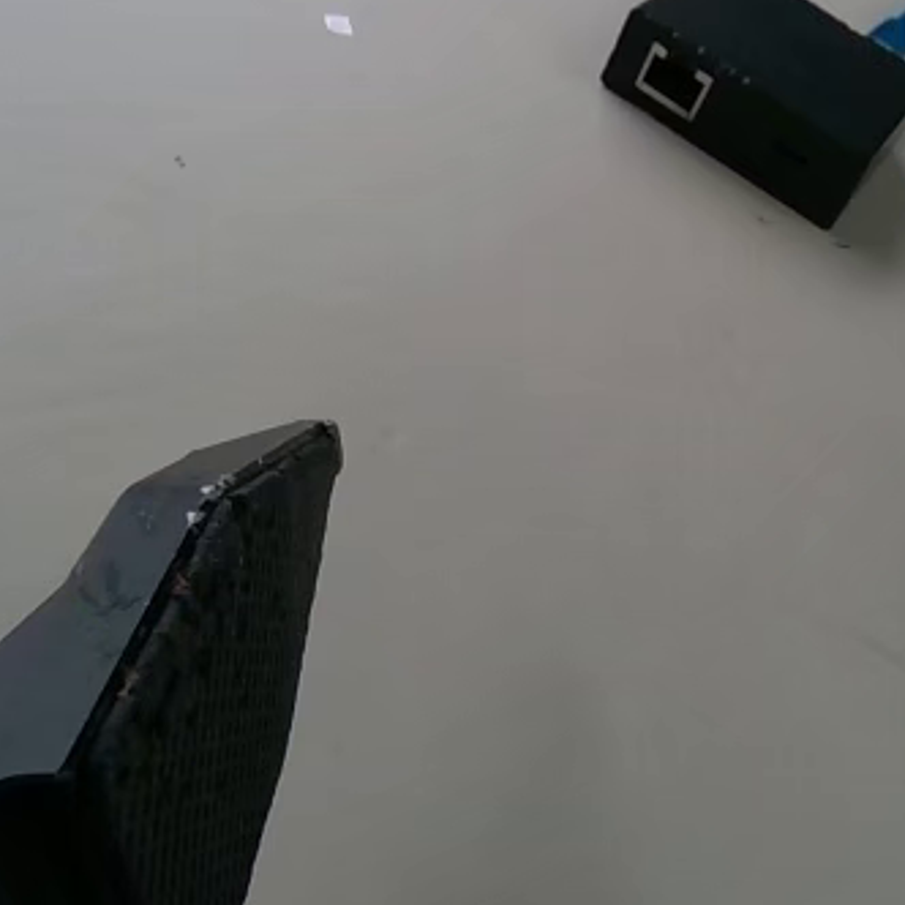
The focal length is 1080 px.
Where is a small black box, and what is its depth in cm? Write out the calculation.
Position in the image: (731, 58)
Endpoints: (647, 2), (875, 152)
Apparent size = √((875 - 647)² + (152 - 2)²) = 273 px
Physical size ≈ 5.7 cm
Distance = focal length · physical size / apparent size = 1080 · 5.7 / 273 = 22.5 cm
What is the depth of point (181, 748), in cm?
6.6
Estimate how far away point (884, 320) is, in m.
0.216
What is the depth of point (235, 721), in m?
0.075
